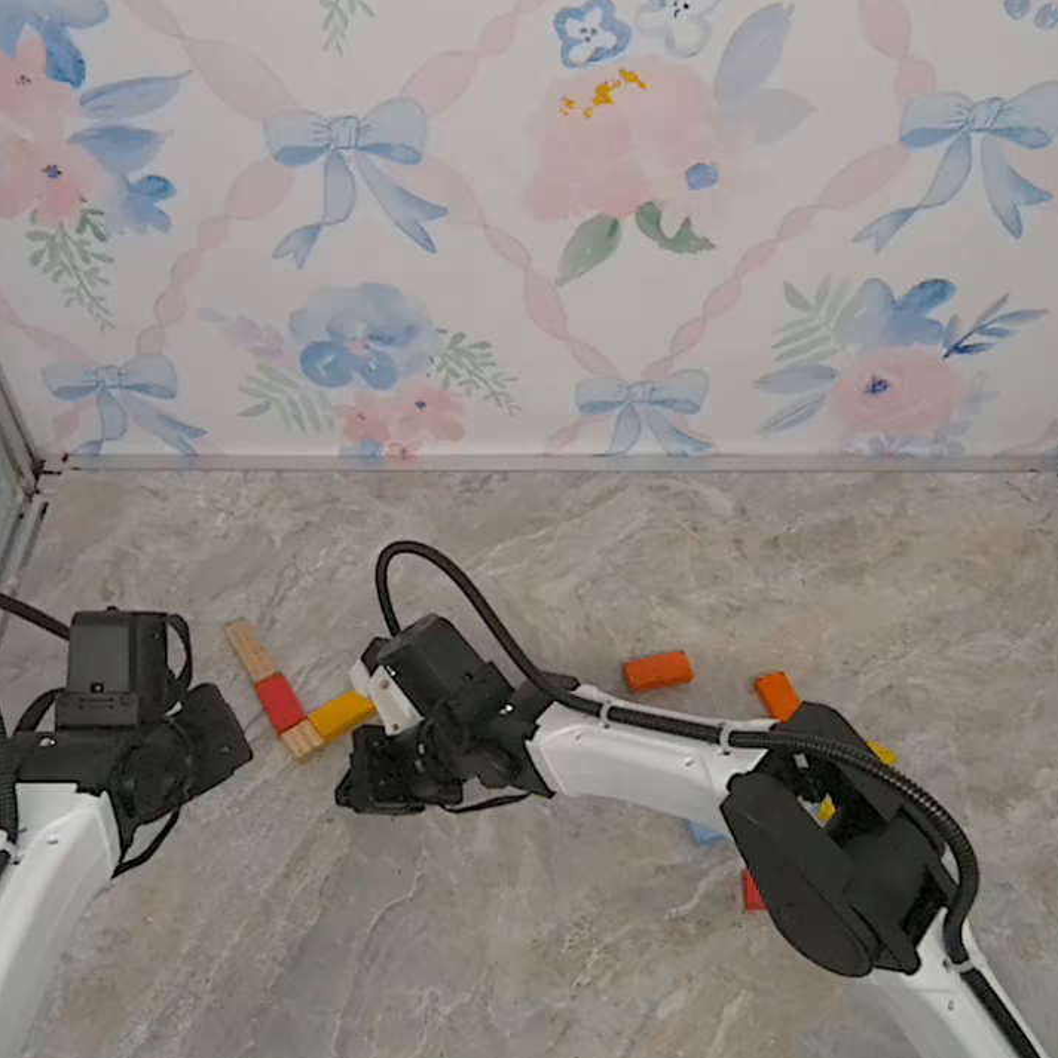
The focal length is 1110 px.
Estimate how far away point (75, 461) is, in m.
1.265
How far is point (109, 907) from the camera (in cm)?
91.5
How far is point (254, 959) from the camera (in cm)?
88.7
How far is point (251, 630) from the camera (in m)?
1.087
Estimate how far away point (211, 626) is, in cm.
109.2
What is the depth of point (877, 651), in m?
1.081
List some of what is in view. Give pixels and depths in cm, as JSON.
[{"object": "red rectangular block", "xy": [280, 703], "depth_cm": 103.5}]
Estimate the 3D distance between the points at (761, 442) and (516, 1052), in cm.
72.1
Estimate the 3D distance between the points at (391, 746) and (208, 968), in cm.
22.8
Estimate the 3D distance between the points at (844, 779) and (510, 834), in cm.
40.2
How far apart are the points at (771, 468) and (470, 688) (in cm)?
57.9
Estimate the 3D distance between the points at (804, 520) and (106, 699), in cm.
78.6
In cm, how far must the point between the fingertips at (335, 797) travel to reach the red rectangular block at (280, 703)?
11.7
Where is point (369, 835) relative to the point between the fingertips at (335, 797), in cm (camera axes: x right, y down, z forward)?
3.1, 3.1, -1.1
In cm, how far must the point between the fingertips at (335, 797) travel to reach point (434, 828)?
9.1
